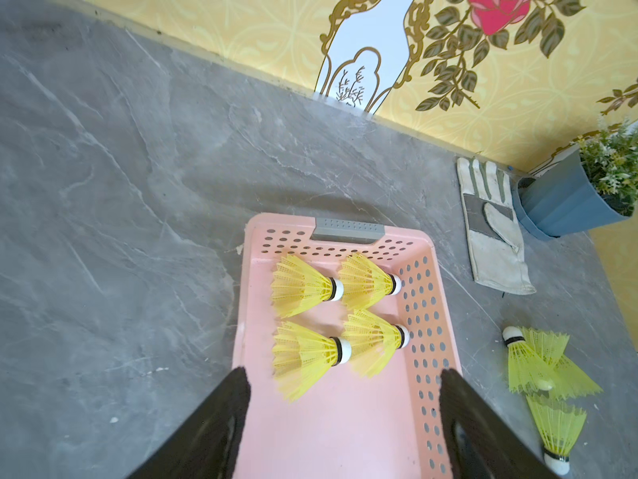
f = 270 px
[request] How much distance separates the camera from the storage box at (327, 415)? A rough figure will do.
[reply] 283 millimeters
[request] Depth reading at the spot at (580, 459)? A rough figure will do.
[reply] 363 millimeters
[request] Can you tell how far the spot at (41, 391) is from the camera? A rough figure will do.
[reply] 231 millimeters
[request] How far away from the viewer does the spot at (422, 305) sit? A rough figure will do.
[reply] 308 millimeters
[request] Given the spot at (125, 41) and the spot at (316, 400), return the one farther from the camera.
[reply] the spot at (125, 41)
[request] Guess how far the spot at (465, 21) is from the lens. A rough figure will do.
[reply] 359 millimeters
[request] Along the viewing direction, how far away is the spot at (398, 326)? A rough figure will do.
[reply] 319 millimeters
